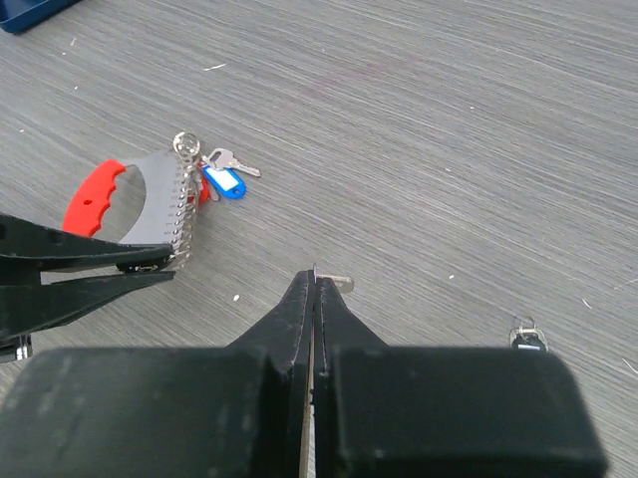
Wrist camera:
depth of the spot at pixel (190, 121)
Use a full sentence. From where the picture was taken, the spot at pixel (190, 121) is about 38.2 centimetres away.
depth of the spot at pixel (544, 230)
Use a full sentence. From where the picture was taken, the spot at pixel (544, 230) is about 29.8 centimetres away.
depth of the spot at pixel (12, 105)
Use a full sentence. From where the picture was taken, the spot at pixel (12, 105) is about 42.6 centimetres away.
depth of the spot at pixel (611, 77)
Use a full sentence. From where the picture was taken, the spot at pixel (611, 77) is about 32.5 centimetres away.
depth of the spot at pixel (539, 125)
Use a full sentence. From where the picture was taken, the spot at pixel (539, 125) is about 32.3 centimetres away.
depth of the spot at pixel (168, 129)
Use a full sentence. From where the picture was taken, the spot at pixel (168, 129) is about 38.3 centimetres away.
